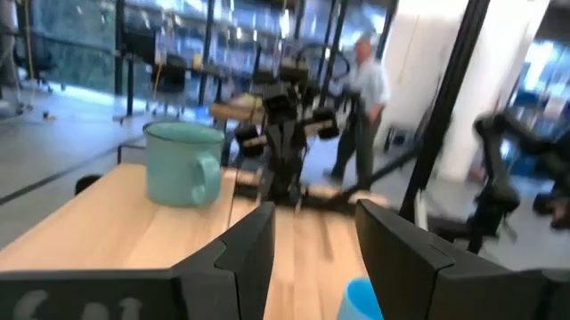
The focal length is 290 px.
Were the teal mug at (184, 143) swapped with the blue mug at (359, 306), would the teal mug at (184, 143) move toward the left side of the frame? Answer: No.
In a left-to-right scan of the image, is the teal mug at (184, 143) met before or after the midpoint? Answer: Before.
